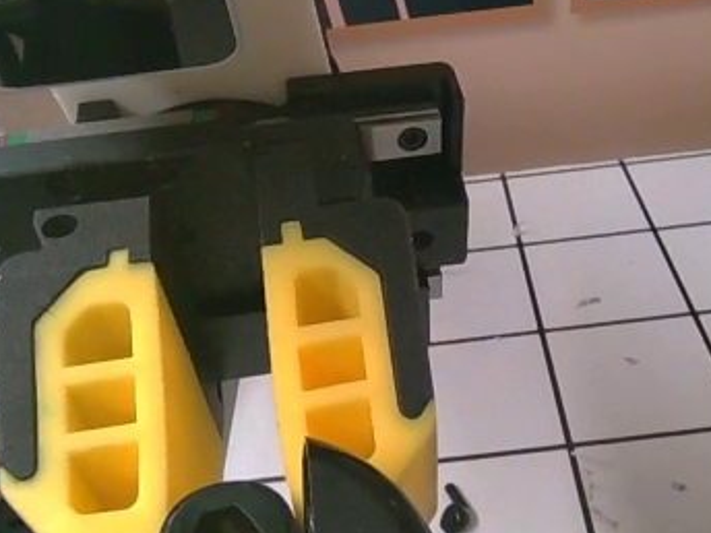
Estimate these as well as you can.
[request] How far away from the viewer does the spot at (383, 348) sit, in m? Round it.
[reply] ~0.13 m
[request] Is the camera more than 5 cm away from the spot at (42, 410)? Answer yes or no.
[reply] yes
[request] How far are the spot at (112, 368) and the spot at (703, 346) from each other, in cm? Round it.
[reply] ~44 cm
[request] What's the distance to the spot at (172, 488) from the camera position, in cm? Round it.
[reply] ~13 cm
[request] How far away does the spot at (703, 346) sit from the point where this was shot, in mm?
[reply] ~487 mm
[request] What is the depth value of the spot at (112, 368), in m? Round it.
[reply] ~0.13 m
